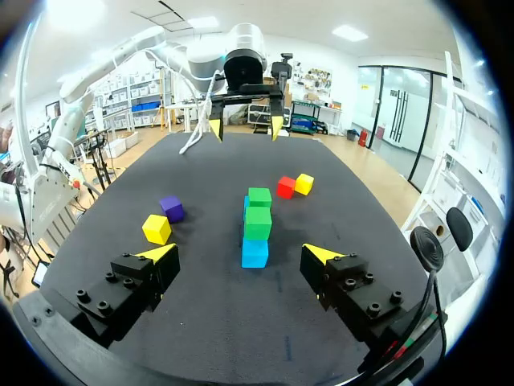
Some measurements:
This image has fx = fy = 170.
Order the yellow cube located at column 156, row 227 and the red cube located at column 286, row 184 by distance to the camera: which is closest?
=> yellow cube
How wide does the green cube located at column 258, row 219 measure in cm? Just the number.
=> 3.1
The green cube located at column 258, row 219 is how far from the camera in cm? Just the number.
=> 19.2
